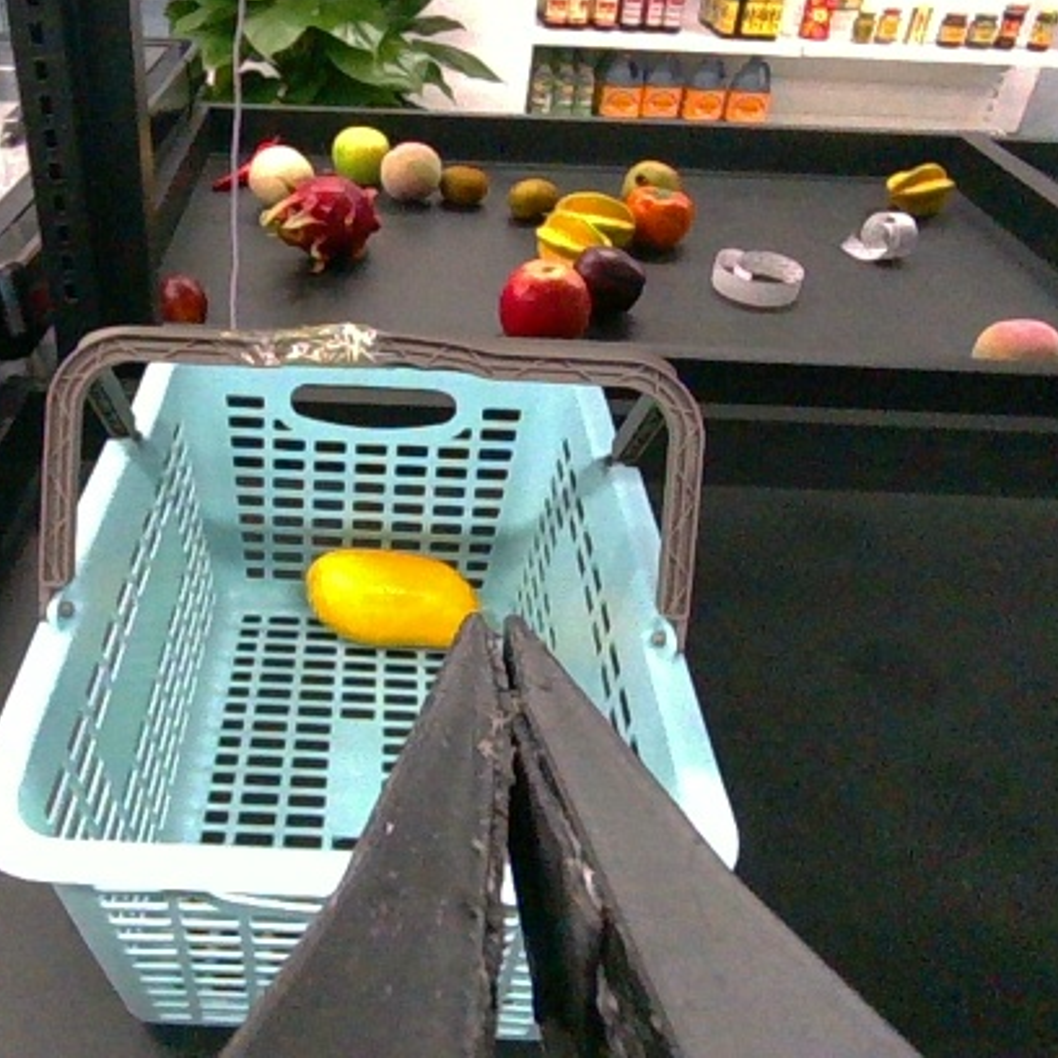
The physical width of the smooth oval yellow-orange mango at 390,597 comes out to 6.6 centimetres.
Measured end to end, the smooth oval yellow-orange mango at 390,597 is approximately 12.0 centimetres.
